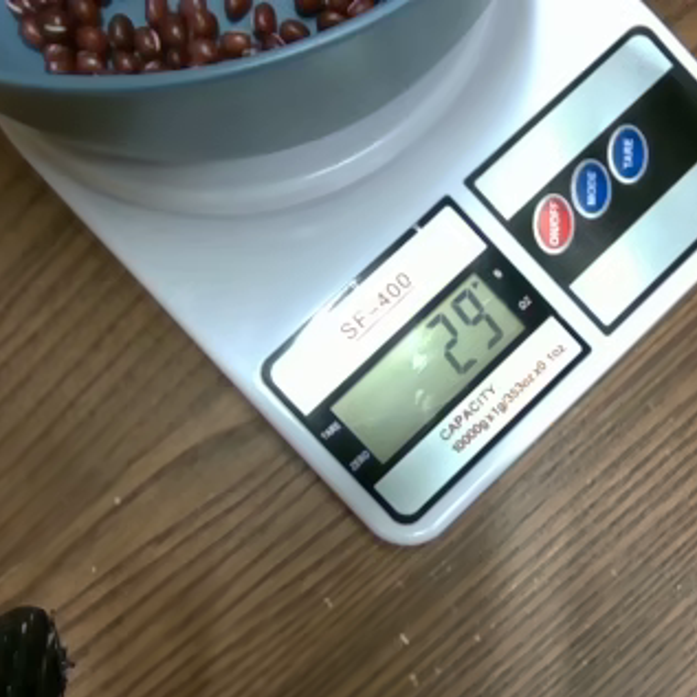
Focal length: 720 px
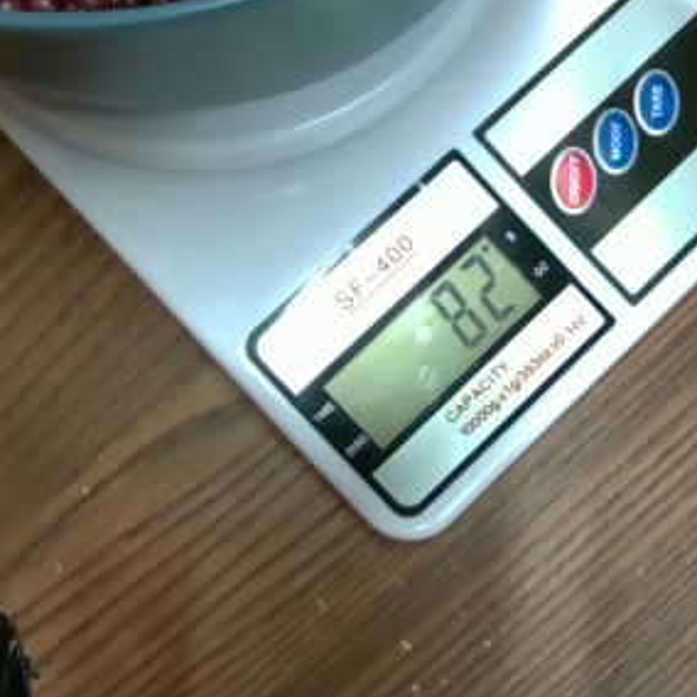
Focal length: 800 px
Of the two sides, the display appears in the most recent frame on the right.
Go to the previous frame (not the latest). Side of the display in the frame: right.
